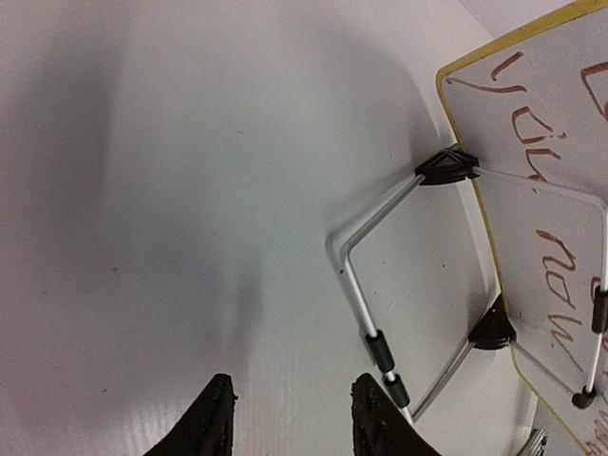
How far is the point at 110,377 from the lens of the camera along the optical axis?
0.101 metres

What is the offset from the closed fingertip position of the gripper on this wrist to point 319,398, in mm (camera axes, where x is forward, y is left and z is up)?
(58, -12, -40)

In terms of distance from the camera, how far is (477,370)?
251mm

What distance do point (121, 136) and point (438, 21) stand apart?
339 mm

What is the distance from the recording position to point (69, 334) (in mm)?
95

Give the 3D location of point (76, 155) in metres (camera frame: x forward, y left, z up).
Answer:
(0.103, 0.084, 0.026)

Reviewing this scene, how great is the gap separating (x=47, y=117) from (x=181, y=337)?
10.4 cm

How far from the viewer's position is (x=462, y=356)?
233 mm

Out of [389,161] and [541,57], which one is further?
[389,161]

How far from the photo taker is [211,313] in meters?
0.127

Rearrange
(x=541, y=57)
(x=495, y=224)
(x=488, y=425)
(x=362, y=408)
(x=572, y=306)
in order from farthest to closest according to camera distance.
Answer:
(x=488, y=425), (x=495, y=224), (x=572, y=306), (x=541, y=57), (x=362, y=408)

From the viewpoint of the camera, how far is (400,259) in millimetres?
194

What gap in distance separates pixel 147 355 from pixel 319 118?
143mm

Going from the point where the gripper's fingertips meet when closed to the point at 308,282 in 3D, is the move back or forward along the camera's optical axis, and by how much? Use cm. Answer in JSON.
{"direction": "forward", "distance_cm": 6.1}

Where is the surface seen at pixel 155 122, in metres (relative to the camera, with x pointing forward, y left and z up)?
(0.121, 0.058, 0.041)

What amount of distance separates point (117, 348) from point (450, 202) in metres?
0.240

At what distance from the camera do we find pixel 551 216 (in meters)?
0.149

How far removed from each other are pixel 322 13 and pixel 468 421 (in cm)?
37.0

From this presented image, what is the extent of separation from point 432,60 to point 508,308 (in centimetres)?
23.5

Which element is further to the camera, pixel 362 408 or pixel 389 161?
pixel 389 161

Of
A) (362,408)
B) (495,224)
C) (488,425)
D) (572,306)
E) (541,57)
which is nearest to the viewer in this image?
(362,408)

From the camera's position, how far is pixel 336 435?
0.155m

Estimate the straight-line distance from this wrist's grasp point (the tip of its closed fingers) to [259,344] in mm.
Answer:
47

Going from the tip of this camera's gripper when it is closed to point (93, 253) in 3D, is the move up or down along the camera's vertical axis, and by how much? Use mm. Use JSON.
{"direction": "up", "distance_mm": 40}

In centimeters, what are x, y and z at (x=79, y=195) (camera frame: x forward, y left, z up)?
(10.2, 8.1, 1.0)

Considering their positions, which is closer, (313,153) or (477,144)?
(313,153)

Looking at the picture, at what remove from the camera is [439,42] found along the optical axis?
27.2cm
